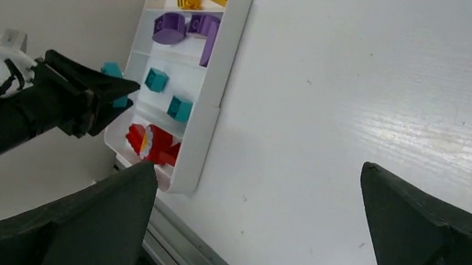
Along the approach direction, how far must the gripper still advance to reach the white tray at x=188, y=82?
about 33.5 cm
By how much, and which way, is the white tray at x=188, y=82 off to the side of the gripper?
left 12.7 cm
